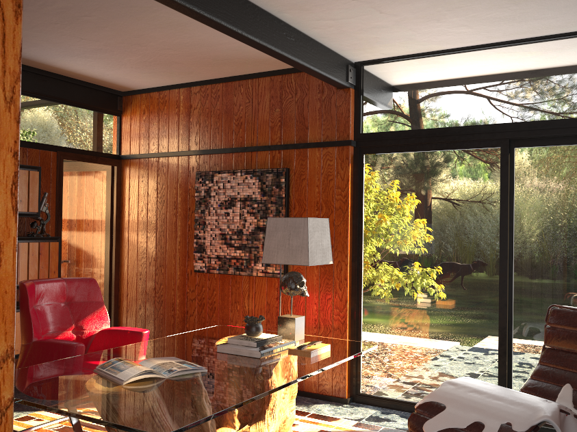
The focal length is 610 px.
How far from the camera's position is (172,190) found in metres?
5.42

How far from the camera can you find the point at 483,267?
4153mm

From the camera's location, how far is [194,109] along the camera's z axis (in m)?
5.32

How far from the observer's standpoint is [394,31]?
393cm

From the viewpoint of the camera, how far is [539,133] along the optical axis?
3.99 metres

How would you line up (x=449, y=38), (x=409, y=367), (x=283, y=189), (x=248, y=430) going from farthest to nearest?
(x=283, y=189)
(x=409, y=367)
(x=449, y=38)
(x=248, y=430)

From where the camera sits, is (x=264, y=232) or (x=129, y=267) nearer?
(x=264, y=232)

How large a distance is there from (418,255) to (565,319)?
45.0 inches

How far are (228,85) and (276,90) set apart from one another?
49cm

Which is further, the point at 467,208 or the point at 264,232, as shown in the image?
the point at 264,232

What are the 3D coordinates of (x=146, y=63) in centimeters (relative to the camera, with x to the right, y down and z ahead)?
(-112, -120, 474)

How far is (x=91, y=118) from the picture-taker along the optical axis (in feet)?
17.9

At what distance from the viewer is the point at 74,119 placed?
17.4ft

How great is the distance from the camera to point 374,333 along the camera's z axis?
178 inches

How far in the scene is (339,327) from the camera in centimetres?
458

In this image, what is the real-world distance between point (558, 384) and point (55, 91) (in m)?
4.32

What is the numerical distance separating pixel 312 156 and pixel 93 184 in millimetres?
2333

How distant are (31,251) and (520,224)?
3510mm

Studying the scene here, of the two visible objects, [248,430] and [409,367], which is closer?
[248,430]

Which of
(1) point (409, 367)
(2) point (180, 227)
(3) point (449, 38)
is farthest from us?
(2) point (180, 227)

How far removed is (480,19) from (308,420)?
279 centimetres

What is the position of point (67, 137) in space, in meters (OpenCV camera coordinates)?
(-1.92, -0.68, 5.22)

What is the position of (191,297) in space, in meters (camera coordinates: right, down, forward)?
(-0.84, 0.71, 5.28)
